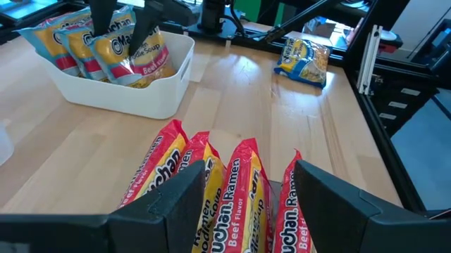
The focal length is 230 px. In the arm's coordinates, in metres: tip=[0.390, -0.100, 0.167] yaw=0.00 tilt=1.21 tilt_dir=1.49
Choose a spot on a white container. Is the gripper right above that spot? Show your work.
White container: at (120, 91)
Where the gripper would land: (222, 234)
Error right in the image: about -0.145 m
Error up in the image: about 0.213 m
Image right, in the arm's axes = (cos(yaw), sin(yaw)) = (cos(0.00), sin(0.00)) = (1.000, 0.000)
Image up, in the arm's axes = (-sin(yaw), cos(yaw)) = (0.000, 1.000)
Move = error right * image right + error up * image up = -0.145 * (1.000, 0.000) + 0.213 * (0.000, 1.000) = (-0.145, 0.213) m
Target = tip + move = (0.390, -0.100) + (-0.145, 0.213) = (0.245, 0.113) m
Length of the move = sqrt((-0.145)^2 + 0.213^2) = 0.258 m
Lined up (within 0.02 m)? 0.258 >= 0.02, so no
